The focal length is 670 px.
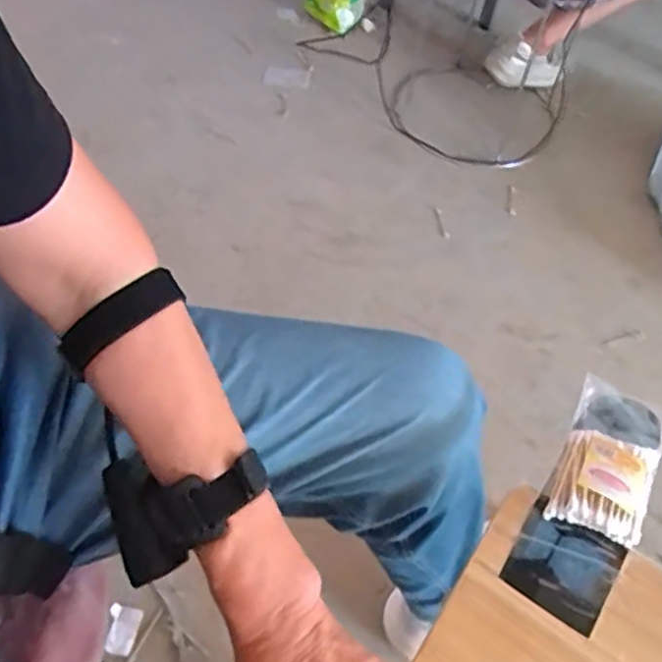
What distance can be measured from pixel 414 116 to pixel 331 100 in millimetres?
187

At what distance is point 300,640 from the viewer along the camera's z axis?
357 mm

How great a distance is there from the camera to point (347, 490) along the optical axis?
1.670ft

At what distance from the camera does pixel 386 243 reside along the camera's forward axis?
1.26 meters

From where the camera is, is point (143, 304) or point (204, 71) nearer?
point (143, 304)

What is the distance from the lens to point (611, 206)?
1322mm

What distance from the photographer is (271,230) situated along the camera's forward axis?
1273 millimetres

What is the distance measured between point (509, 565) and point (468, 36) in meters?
1.55

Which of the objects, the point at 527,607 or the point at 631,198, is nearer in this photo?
the point at 527,607

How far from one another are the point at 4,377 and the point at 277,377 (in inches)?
6.76

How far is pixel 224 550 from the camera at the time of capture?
1.160 ft

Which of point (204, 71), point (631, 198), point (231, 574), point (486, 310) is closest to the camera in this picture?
point (231, 574)

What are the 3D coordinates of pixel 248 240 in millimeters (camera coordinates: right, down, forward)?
(-156, -171, 1260)

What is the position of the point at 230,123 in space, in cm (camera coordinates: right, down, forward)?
(-21.2, -43.8, 140.7)

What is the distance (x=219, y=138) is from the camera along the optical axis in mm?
1387

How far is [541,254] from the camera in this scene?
4.073 feet

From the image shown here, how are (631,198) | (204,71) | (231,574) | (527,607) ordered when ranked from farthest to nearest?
1. (204,71)
2. (631,198)
3. (527,607)
4. (231,574)

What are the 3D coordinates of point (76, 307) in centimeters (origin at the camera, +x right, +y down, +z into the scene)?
(-13.1, -1.2, 34.5)

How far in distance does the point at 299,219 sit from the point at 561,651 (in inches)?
39.02

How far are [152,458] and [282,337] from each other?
0.17 meters

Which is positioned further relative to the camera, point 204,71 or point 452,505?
point 204,71

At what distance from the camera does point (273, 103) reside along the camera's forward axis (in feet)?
4.73

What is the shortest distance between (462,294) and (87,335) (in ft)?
3.00
